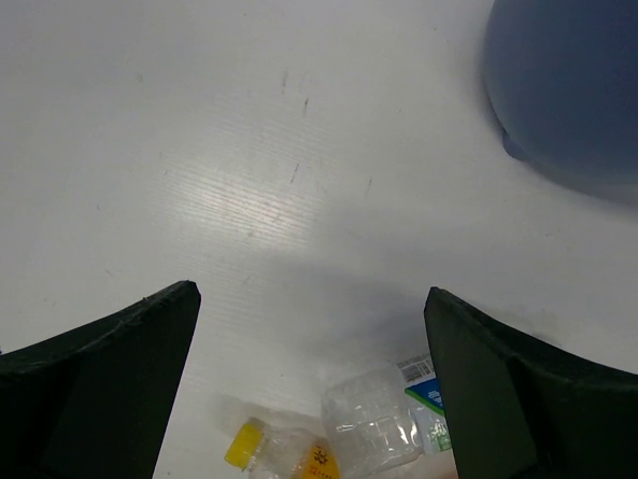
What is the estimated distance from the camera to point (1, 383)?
0.205 ft

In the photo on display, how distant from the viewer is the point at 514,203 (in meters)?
0.359

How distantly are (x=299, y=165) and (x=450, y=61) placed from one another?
155mm

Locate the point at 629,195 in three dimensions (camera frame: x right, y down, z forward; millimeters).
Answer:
(270, -38, 358)

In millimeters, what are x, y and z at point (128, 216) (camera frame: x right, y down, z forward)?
(-162, -19, 362)

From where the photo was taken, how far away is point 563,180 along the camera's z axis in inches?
14.10

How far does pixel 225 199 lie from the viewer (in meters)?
0.361

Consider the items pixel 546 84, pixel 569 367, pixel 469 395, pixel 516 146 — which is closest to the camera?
pixel 569 367

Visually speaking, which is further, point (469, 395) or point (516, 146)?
point (516, 146)

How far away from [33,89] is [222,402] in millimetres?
310

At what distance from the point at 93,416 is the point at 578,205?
38.9 centimetres

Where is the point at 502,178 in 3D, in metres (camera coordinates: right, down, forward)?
(0.158, -0.053, 0.358)

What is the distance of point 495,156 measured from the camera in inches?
14.09

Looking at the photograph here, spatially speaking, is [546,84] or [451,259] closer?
[546,84]

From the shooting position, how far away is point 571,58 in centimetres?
20.8

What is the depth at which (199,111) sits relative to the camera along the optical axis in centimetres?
35.9

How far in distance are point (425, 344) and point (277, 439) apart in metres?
0.151

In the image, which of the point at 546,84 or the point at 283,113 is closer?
the point at 546,84

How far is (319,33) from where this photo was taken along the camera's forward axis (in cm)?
35.7

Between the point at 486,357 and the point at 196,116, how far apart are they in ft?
1.081

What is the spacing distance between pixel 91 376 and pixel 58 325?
33.5 cm

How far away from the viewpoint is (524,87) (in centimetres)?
26.2

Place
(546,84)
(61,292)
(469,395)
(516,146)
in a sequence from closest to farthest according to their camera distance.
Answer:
(469,395) → (546,84) → (516,146) → (61,292)
